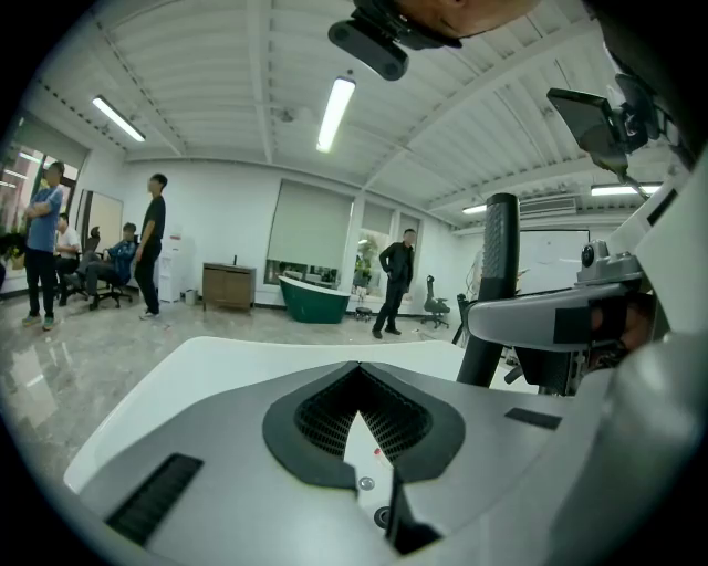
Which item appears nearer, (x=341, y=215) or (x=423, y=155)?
(x=423, y=155)

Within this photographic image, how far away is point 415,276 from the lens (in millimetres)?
3935

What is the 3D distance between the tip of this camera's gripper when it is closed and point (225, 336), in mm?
2117

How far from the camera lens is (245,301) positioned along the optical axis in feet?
7.281

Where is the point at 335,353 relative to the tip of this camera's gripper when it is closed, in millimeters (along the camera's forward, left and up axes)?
(613, 97, -282)

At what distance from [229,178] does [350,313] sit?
11.463 feet

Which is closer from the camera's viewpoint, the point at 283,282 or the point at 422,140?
the point at 422,140

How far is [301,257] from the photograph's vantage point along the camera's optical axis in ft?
10.087

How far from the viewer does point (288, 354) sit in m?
0.640

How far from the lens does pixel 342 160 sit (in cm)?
252.7

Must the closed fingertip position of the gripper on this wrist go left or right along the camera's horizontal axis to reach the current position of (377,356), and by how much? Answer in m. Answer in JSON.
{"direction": "right", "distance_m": 0.102}

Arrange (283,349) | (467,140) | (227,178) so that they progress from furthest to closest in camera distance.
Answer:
(227,178), (467,140), (283,349)

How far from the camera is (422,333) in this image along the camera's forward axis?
2907 millimetres

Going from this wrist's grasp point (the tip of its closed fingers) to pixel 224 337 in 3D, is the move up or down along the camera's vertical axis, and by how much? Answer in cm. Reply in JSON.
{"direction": "down", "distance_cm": 58.4}

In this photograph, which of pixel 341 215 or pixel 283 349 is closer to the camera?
pixel 283 349

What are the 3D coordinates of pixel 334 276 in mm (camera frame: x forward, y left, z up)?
(3391, 424, 68)

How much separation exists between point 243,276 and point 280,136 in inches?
86.31

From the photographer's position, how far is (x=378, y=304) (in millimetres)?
3625

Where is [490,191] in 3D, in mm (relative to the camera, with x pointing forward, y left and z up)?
(2161, -2298, 1506)

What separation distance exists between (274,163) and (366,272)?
108.37 inches

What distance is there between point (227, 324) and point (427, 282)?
13.050 ft

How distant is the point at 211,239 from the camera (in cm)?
232.5

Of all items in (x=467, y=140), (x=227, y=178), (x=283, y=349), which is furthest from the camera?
(x=227, y=178)

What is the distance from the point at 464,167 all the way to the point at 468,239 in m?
2.604

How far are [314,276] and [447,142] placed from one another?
3120 mm

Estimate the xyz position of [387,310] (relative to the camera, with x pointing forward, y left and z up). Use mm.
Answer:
(2479, -495, -456)

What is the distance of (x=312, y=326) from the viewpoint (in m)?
2.434
